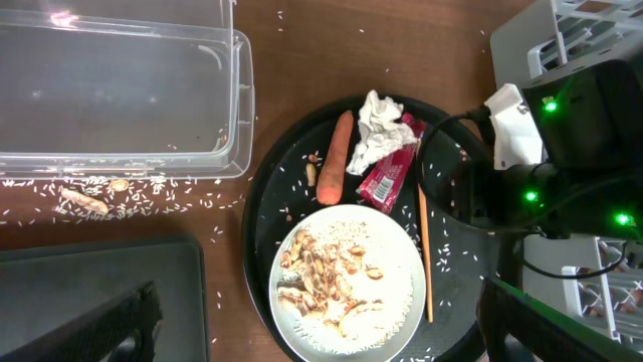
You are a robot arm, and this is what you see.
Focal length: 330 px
Scanning the image from left to right, would you reach the red wrapper before or after the gripper? Answer: after
Would lifting the round black tray at <447, 340> straight up in the picture leave it on the right side of the image? Answer: yes
